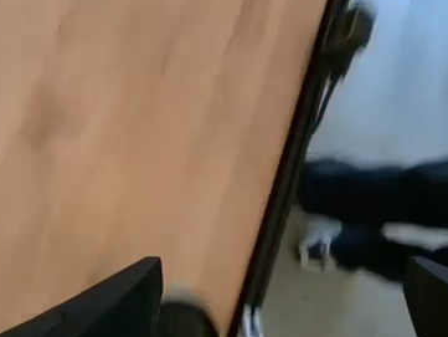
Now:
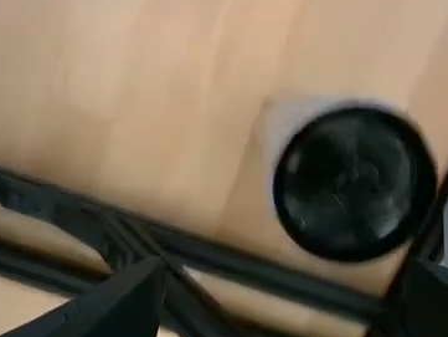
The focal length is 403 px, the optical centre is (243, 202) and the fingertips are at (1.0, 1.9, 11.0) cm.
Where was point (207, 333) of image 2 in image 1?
out of view
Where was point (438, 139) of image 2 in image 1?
[222, 296]
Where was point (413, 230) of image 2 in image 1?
out of view
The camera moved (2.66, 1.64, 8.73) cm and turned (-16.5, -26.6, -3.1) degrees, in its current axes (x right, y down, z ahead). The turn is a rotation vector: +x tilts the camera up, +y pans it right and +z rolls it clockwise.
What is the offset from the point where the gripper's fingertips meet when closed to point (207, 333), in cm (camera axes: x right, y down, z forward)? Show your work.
In image 1: out of view, so can't triangulate
Depth by eye ~ 21.2 cm
Right of the camera = (x - centre x) * depth / focal length = (207 - 243) * 21.2 / 403 = -1.9 cm
Down from the camera = (y - centre y) * depth / focal length = (333 - 202) * 21.2 / 403 = 6.9 cm
Offset = (right, down, depth) - fingertips = (-1.9, 6.9, 21.2) - (1.0, 1.9, 11.0) = (-2.9, 5.0, 10.2) cm
Would the fingertips close on that exact spot? no
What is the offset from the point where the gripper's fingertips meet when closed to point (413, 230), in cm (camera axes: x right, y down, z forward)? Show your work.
In image 1: out of view, so can't triangulate
Depth by eye ~ 14.5 cm
Right of the camera = (x - centre x) * depth / focal length = (413 - 243) * 14.5 / 403 = 6.1 cm
Down from the camera = (y - centre y) * depth / focal length = (230 - 202) * 14.5 / 403 = 1.0 cm
Offset = (right, down, depth) - fingertips = (6.1, 1.0, 14.5) - (1.0, 1.9, 11.0) = (5.1, -0.9, 3.5) cm
Would the fingertips close on that exact spot? no
